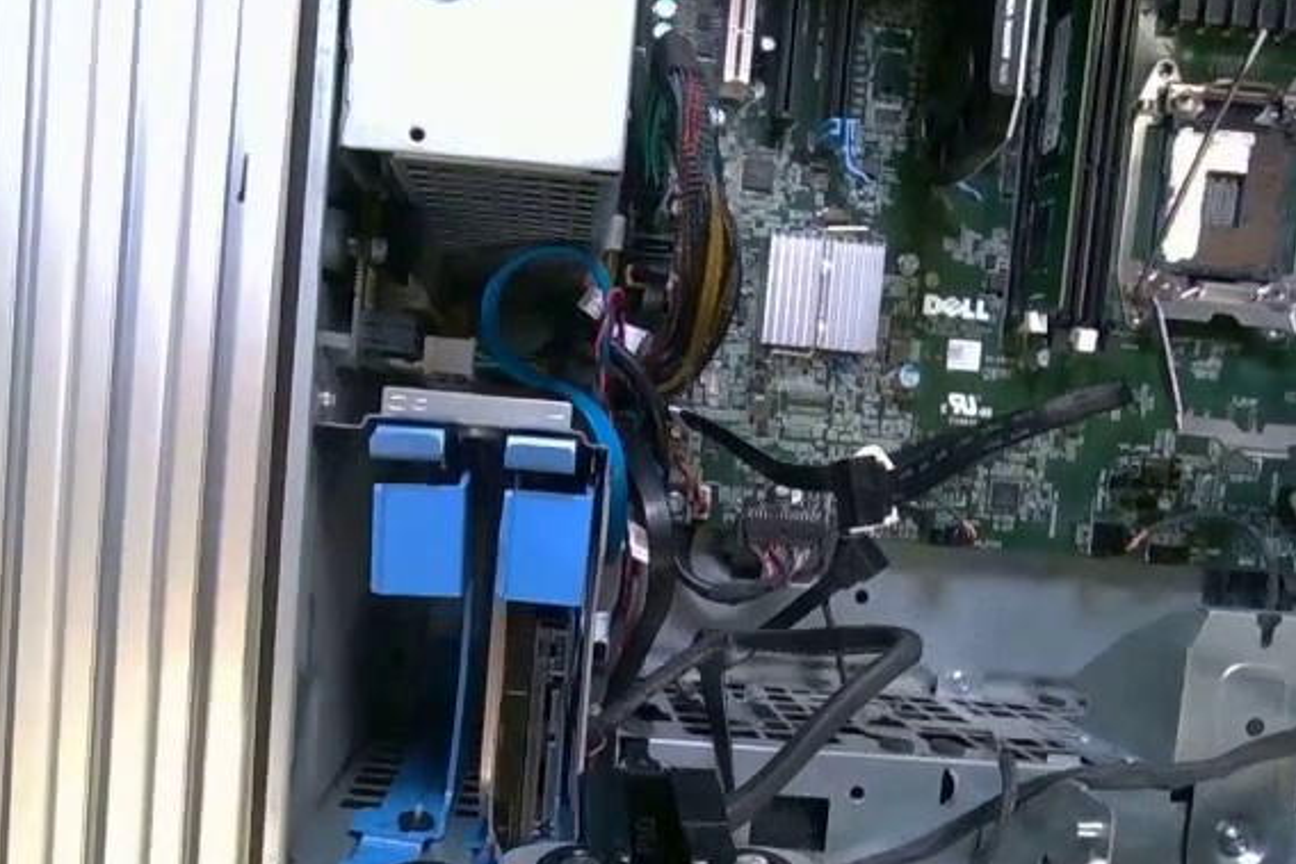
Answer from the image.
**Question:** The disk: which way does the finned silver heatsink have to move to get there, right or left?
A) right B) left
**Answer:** B)

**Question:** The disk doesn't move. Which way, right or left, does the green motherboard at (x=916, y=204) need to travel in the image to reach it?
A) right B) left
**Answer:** B)

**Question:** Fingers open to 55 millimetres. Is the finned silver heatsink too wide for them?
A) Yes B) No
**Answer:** B)

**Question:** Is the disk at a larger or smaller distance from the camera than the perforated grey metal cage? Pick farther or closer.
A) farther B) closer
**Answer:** B)

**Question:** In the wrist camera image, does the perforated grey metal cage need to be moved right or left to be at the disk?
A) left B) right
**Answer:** A)

